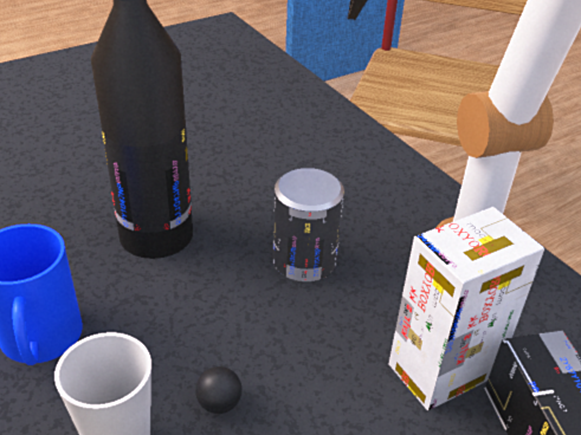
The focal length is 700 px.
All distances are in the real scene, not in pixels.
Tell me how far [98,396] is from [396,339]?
28.0 cm

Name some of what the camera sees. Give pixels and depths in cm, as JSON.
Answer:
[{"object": "mug", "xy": [28, 297], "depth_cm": 63.3}, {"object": "can", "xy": [307, 224], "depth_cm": 73.1}, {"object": "cup", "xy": [105, 382], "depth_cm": 60.2}, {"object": "ball", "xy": [218, 390], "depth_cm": 62.5}]

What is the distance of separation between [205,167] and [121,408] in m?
0.474

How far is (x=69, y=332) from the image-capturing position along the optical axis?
692 millimetres

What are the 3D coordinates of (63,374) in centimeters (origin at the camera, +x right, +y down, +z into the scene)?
(-18.0, 12.4, 55.3)

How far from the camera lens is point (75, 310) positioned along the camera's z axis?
0.696m

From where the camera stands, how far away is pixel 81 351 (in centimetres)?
57.0

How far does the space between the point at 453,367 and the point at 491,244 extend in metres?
0.123

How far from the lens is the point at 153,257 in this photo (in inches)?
31.84

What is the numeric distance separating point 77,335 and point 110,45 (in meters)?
0.290

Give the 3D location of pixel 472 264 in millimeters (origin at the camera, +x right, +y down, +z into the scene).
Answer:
(148, 38, 571)

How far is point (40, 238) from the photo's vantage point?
0.687 metres

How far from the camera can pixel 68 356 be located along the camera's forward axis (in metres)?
0.559

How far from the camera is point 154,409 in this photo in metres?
0.652

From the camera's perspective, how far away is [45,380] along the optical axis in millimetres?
673
